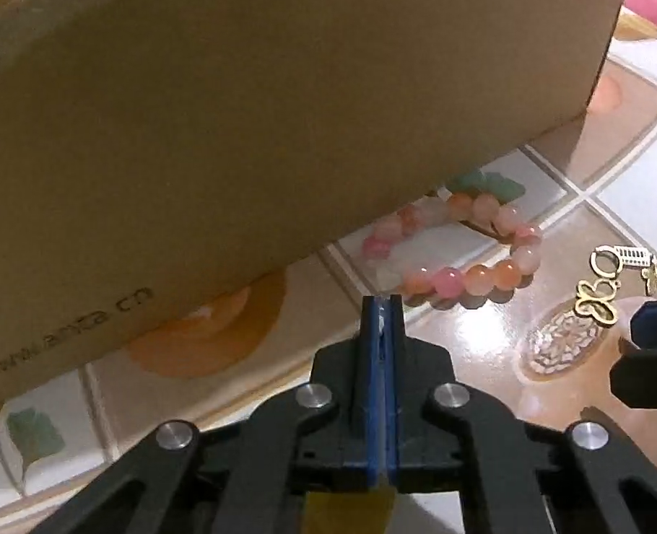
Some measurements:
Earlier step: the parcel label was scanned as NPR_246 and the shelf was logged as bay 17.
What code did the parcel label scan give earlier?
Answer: The parcel label was scanned as NPR_246.
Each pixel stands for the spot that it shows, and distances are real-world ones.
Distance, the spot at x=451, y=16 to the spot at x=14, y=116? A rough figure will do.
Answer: 105 millimetres
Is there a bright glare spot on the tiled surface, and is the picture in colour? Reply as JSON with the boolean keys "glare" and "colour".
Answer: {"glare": true, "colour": true}
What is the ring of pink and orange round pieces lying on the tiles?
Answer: A beaded bracelet
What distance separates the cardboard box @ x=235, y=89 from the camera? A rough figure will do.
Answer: 88 millimetres
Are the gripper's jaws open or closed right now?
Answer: Closed
